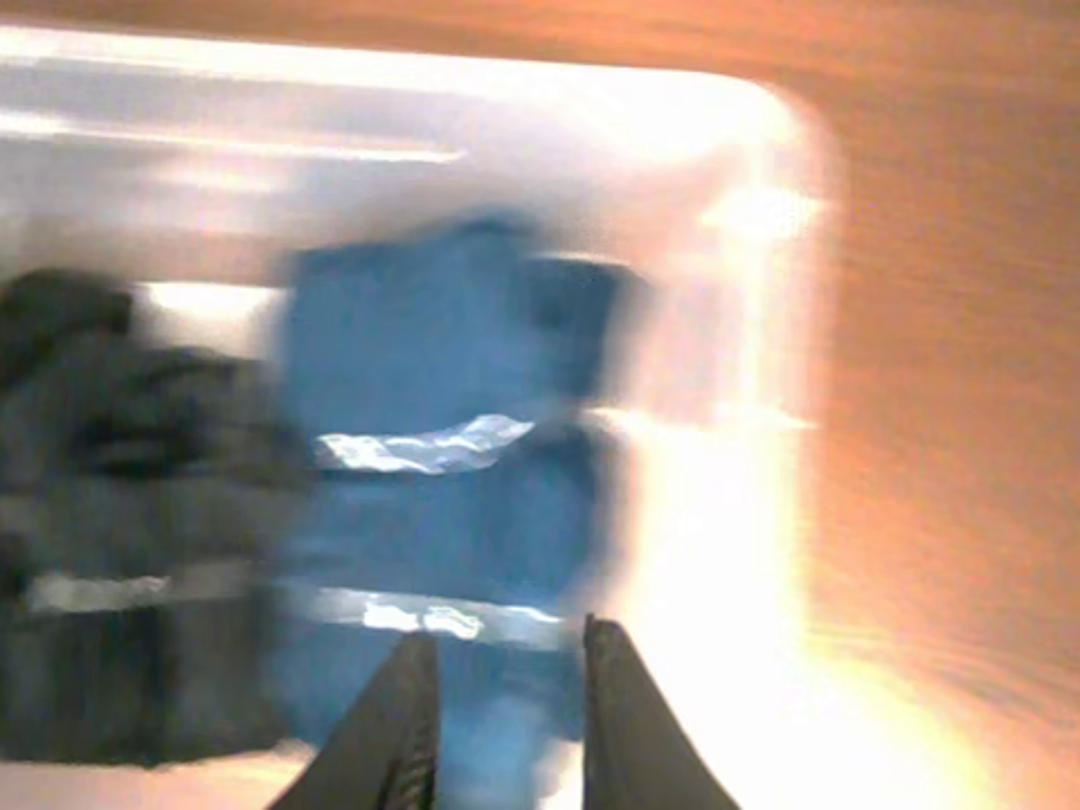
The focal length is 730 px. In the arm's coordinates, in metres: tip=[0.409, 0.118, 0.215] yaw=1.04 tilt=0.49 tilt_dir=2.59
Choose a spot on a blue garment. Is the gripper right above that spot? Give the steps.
Blue garment: pixel (439, 471)
Where the gripper would land: (477, 532)
Gap right in the image ≈ -0.012 m
Gap up in the image ≈ 0.021 m
Image right, in the arm's axes = (cos(yaw), sin(yaw)) = (cos(1.04), sin(1.04)) = (0.506, 0.862)
Image up, in the arm's axes = (-sin(yaw), cos(yaw)) = (-0.862, 0.506)
Move = gap right · image right + gap up · image up = -0.012 · (0.506, 0.862) + 0.021 · (-0.862, 0.506) = (-0.024, 0.000) m
Goal = tip + move = (0.409, 0.118) + (-0.024, 0.000) = (0.385, 0.118) m
Distance to move = √((-0.024)² + 0.000²) = 0.024 m
Lined up (within 0.02 m)? 0.024 ≥ 0.02, so no
